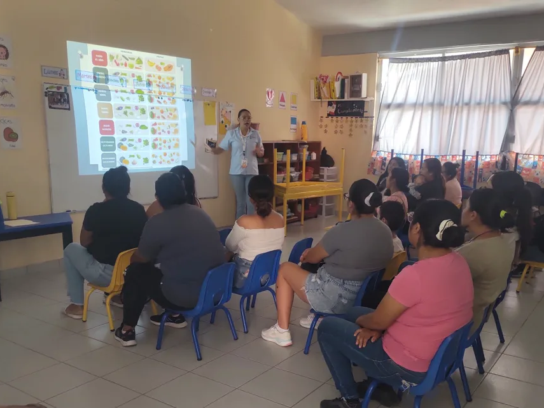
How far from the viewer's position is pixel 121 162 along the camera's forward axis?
4818 millimetres

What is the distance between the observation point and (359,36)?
739cm

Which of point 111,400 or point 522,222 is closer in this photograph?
point 111,400

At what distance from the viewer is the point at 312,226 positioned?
669 cm

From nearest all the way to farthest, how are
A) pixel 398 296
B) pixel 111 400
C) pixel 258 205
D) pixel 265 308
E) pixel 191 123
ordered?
pixel 398 296, pixel 111 400, pixel 258 205, pixel 265 308, pixel 191 123

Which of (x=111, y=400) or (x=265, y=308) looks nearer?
(x=111, y=400)

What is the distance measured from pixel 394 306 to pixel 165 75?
4.26 m

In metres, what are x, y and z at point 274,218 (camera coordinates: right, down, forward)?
(0.02, 0.09, 3.00)

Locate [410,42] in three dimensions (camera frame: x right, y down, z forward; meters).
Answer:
(2.13, -2.48, 6.96)

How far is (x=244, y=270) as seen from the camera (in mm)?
2915

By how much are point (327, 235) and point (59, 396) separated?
1.60 metres

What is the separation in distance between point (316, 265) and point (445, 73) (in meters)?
5.07

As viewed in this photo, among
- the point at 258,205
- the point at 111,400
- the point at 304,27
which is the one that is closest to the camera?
the point at 111,400

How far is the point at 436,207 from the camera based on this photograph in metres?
1.78

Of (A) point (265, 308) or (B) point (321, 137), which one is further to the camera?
(B) point (321, 137)

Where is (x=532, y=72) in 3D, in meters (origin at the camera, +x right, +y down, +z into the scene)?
(3.56, -1.80, 6.17)

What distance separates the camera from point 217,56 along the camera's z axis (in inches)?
228

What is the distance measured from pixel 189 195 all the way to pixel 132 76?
223 cm

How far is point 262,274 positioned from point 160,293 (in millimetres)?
662

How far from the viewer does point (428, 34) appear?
22.3ft

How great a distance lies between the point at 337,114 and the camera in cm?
773

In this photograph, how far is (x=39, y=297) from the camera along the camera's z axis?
3.61 meters

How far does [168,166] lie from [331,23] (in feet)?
12.1
